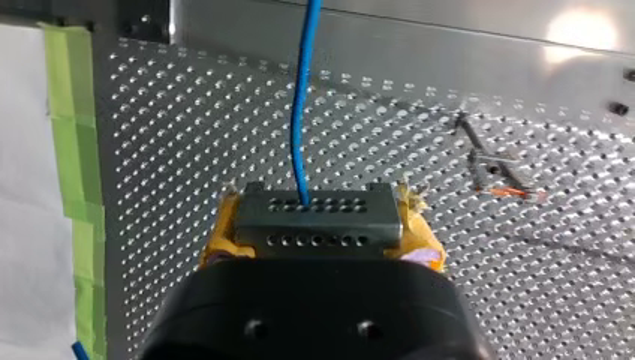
- Measure the spot at 41,194 to the spot at 322,129, straight line. In inches, please. Tell me briefly.
- Close to 14.2 inches.
- Depth reading at the spot at 589,63 in inches? Tell me briefly.
- About 16.1 inches.
- Which of the spot at 580,98 and the spot at 144,132 is at the front, depth-wise? Tell me briefly.
- The nearer one is the spot at 580,98.
- Need depth of the spot at 617,324 from the camera. In inches, please. Tell me briefly.
- Estimated at 19.9 inches.
